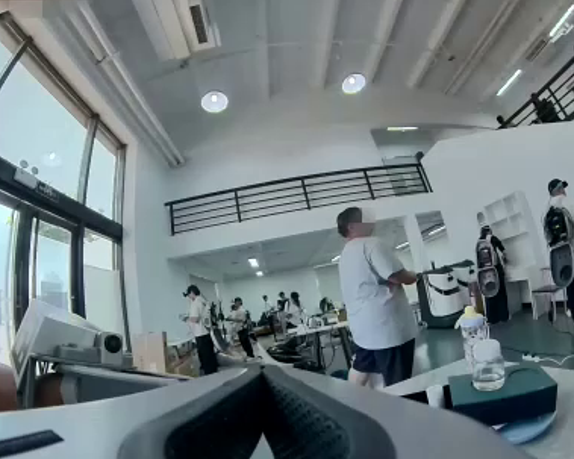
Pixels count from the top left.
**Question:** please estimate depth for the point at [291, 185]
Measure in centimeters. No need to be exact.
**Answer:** 497

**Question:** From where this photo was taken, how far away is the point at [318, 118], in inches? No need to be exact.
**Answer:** 215

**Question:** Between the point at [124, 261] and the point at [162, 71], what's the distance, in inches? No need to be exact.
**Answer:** 148

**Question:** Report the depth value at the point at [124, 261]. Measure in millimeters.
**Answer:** 3238

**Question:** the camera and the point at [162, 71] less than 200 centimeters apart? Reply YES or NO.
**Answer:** NO

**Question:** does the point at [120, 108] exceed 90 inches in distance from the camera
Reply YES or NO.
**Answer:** YES

